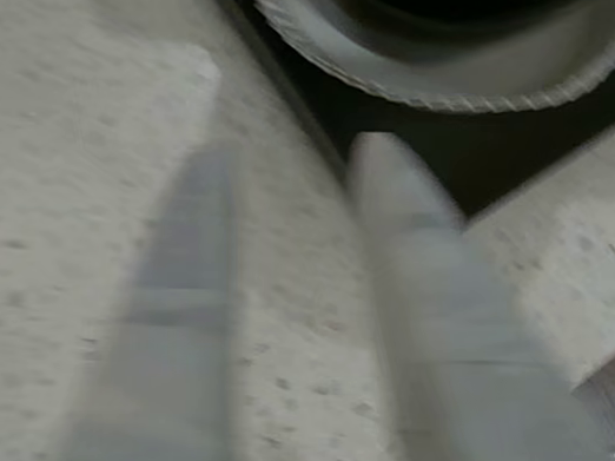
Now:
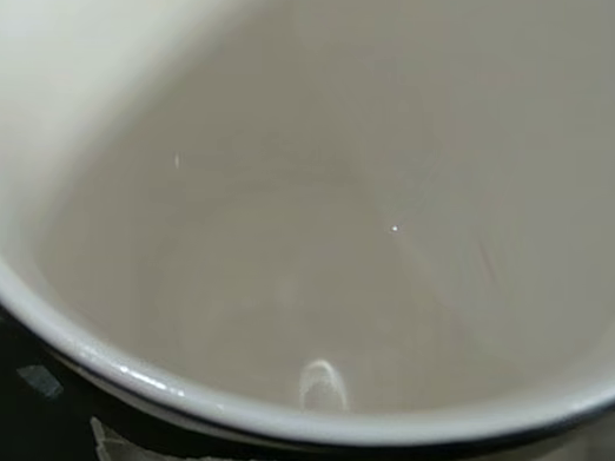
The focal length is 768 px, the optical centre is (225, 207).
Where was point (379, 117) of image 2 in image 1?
out of view
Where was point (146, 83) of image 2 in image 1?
out of view
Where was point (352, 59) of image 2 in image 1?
out of view
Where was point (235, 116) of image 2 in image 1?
out of view
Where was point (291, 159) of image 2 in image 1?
out of view
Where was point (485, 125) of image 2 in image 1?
out of view
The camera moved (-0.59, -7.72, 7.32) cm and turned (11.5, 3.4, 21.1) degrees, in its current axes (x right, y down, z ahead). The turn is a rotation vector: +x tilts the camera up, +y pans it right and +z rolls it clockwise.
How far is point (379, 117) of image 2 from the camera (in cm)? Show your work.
Match in image 1: out of view, so can't triangulate
Depth ≈ 13.9 cm
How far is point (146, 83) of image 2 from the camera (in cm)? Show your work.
Match in image 1: out of view, so can't triangulate
Depth ≈ 13.0 cm
